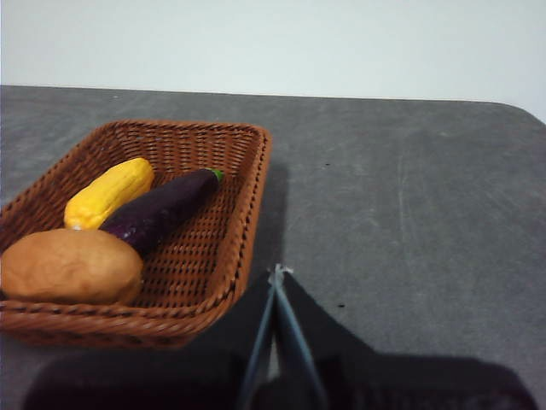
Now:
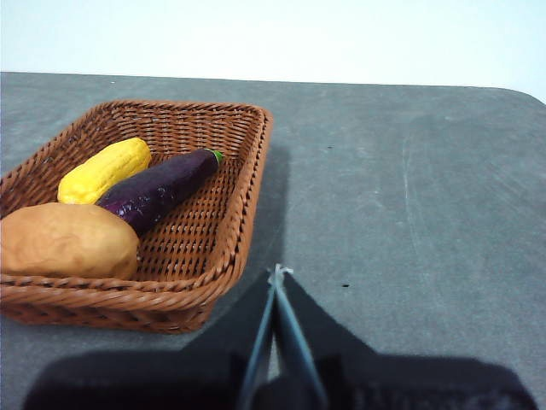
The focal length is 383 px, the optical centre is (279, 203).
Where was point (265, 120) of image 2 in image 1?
[265, 141]
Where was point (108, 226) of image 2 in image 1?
[114, 252]
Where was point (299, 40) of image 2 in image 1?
[298, 56]
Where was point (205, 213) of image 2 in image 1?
[206, 233]
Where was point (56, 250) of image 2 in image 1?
[65, 276]
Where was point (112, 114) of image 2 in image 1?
[116, 134]
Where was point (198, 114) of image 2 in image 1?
[199, 133]
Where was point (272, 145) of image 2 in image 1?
[272, 162]
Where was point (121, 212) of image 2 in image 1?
[126, 235]
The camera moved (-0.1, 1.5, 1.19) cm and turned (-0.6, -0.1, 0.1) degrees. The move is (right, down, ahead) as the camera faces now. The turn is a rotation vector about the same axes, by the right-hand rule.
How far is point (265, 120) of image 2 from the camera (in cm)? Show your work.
Match in image 1: (265, 141)
Lens distortion: small
Corrected for the turn = (265, 141) rotated by (0.6, 0.1, -0.1) degrees = (266, 137)
Disparity in y = 137 − 120 = 17 px
Pixels from centre = 137 − 203 = -66 px
Depth = (focal length × move down − pixels from centre × move ahead) ÷ disparity = (383 × 1.5 − (-66) × 1.19) ÷ 17 = (574.5 − (-78.54)) ÷ 17 = 653.04 ÷ 17 = 38.4 cm
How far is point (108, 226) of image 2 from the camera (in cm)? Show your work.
Match in image 1: (114, 252)
Lens distortion: small
Corrected for the turn = (114, 252) rotated by (0.6, 0.1, -0.1) degrees = (115, 248)
Disparity in y = 248 − 226 = 22 px
Pixels from centre = 248 − 203 = 45 px
Depth = (focal length × move down − pixels from centre × move ahead) ÷ disparity = (383 × 1.5 − 45 × 1.19) ÷ 22 = (574.5 − 53.55) ÷ 22 = 520.95 ÷ 22 = 23.7 cm
